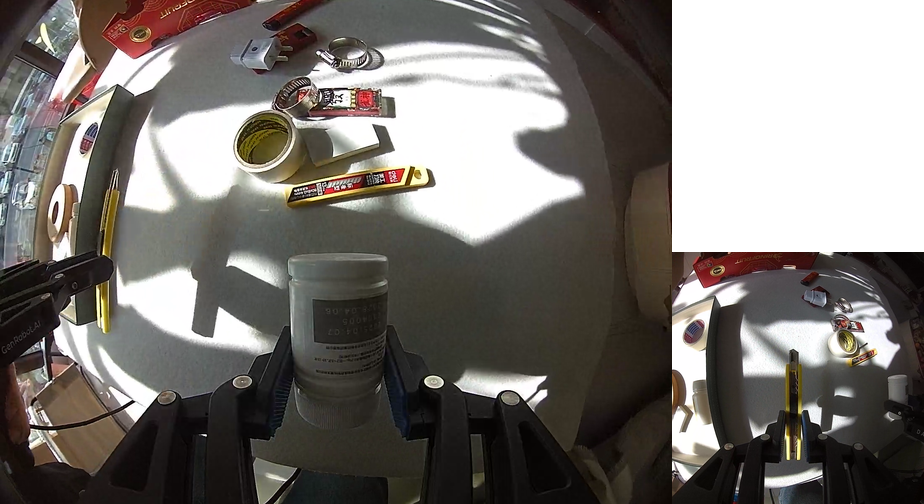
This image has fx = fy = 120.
What distance is the yellow utility knife at pixel (x=793, y=384) from the camera at, in millimeters? Answer: approx. 119 millimetres
What distance is the white bottle at pixel (x=700, y=401) from the camera at, in millimeters? Answer: approx. 118 millimetres
What distance is the open grey box at pixel (x=713, y=372) from the camera at, in millimeters? Answer: approx. 148 millimetres
What distance is point (x=846, y=326) from the camera at, in millimeters? Answer: approx. 213 millimetres
What distance is point (x=813, y=441) from the camera at, in millimeters? Answer: approx. 73 millimetres
